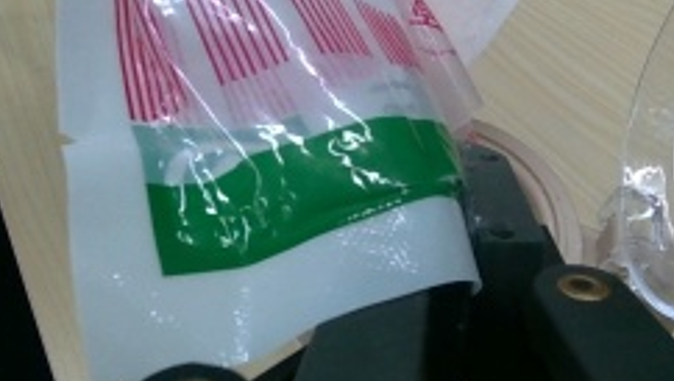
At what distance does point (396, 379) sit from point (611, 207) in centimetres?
9.7

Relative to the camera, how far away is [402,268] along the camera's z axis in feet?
0.261

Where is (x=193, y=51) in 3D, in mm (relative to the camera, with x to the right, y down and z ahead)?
(-21, -21, 91)

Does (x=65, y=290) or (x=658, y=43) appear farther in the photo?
(x=65, y=290)

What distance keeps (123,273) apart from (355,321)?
0.115ft

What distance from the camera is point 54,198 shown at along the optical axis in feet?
0.941

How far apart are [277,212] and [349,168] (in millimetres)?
12

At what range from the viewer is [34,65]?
0.347 m

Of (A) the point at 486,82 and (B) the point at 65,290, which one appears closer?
(B) the point at 65,290

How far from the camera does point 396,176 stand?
8.6cm

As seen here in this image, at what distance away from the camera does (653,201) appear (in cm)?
13.2

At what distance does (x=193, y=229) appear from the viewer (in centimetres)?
8.7

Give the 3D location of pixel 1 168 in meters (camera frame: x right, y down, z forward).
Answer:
(-0.157, -0.011, 0.301)

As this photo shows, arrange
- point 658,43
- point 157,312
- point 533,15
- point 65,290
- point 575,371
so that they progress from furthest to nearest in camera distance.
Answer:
1. point 533,15
2. point 65,290
3. point 658,43
4. point 157,312
5. point 575,371

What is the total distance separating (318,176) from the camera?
86 millimetres

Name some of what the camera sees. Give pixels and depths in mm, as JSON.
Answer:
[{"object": "bag", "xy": [265, 137], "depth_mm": 89}]

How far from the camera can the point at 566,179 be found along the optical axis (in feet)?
0.893

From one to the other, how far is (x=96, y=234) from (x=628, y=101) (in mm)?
285
